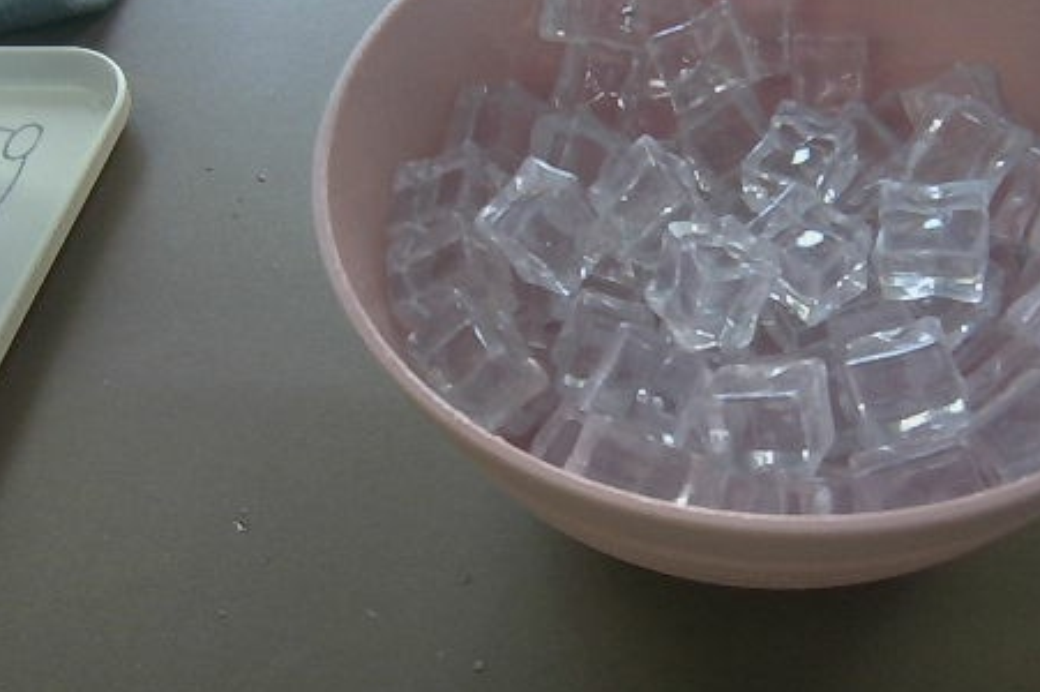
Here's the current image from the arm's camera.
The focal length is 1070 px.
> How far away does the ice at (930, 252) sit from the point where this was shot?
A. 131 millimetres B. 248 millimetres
B
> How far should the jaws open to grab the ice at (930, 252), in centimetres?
2.4 centimetres
